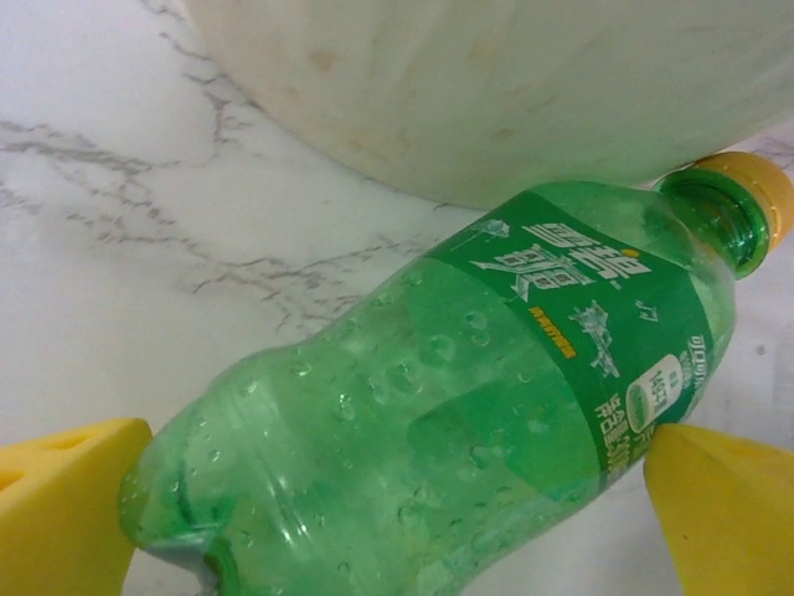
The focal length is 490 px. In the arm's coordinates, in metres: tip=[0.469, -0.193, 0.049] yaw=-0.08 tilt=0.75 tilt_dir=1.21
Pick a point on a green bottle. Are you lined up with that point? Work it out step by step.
Green bottle: pixel (472, 410)
Spot straight below the gripper: (400, 447)
Offset right in the picture ≈ 0.006 m
Offset up in the picture ≈ 0.008 m
Picture right, in the arm's axes = (cos(yaw), sin(yaw)) = (cos(-0.08), sin(-0.08)) = (0.997, -0.080)
Picture up, in the arm's axes = (-sin(yaw), cos(yaw)) = (0.080, 0.997)
Move = offset right * picture right + offset up * picture up = 0.006 * (0.997, -0.080) + 0.008 * (0.080, 0.997) = (0.007, 0.007) m
Target = tip + move = (0.469, -0.193) + (0.007, 0.007) = (0.476, -0.186) m
Length of the move = sqrt(0.007^2 + 0.007^2) = 0.010 m
Lined up (within 0.02 m)? 0.010 < 0.02, so yes
